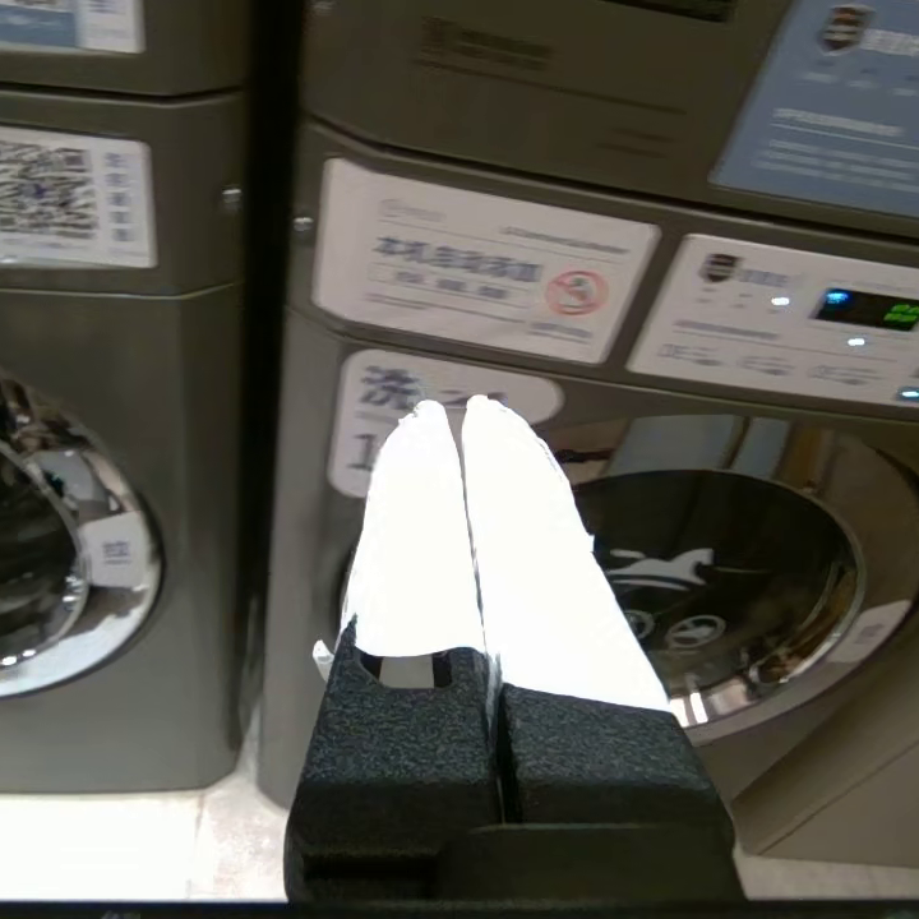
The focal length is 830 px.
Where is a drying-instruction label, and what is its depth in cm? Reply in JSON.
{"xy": [451, 263], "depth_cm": 49.9}
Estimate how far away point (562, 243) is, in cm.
48.2
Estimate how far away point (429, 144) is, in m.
0.45
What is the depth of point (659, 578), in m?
0.75
